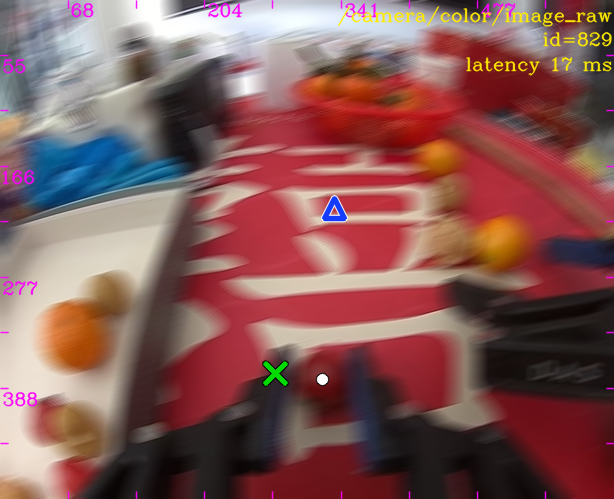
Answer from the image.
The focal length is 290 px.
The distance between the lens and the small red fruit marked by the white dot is 10.3 cm.
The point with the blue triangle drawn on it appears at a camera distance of 20.0 cm.
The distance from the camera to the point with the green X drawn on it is 9.5 cm.
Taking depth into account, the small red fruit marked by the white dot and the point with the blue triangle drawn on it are 12.4 cm apart.
